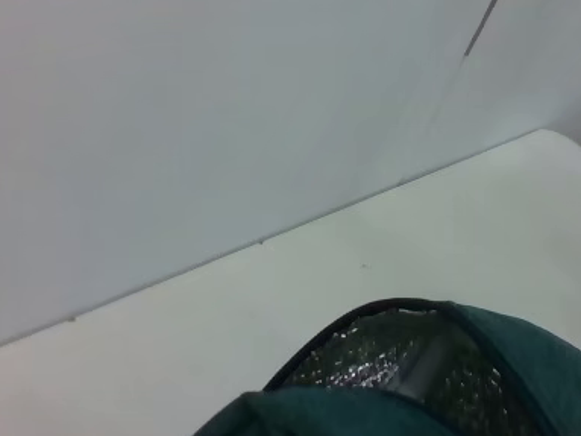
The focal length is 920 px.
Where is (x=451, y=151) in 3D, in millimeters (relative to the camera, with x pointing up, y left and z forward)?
(49, -119, 679)

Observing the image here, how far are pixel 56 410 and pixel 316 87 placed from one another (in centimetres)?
19.9

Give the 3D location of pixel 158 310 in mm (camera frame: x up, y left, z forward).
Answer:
(-48, 68, 476)

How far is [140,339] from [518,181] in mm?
377

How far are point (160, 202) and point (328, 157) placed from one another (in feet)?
0.428

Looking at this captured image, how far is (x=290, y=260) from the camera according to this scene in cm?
54.5

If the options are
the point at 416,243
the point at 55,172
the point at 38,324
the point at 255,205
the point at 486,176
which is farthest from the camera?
the point at 486,176

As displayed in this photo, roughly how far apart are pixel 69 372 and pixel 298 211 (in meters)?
0.185

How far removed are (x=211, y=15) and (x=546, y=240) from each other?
1.249 feet

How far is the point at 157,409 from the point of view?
427mm

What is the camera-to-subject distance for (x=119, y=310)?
1.530ft

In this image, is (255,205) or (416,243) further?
(416,243)

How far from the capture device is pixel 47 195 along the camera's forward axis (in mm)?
376

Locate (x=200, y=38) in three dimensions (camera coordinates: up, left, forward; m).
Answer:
(0.072, 0.036, 0.378)

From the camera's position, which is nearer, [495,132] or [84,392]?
[84,392]

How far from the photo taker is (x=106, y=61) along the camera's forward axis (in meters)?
0.348

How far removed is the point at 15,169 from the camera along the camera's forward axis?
13.88 inches

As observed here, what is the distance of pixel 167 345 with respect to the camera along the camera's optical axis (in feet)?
1.508

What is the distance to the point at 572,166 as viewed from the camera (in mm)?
775

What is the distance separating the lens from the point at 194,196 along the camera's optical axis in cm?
45.8

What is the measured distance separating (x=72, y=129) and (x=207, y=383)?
0.151 metres

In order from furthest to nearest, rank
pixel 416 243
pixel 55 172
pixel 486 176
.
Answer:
pixel 486 176
pixel 416 243
pixel 55 172

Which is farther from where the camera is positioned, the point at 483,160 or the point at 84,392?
the point at 483,160
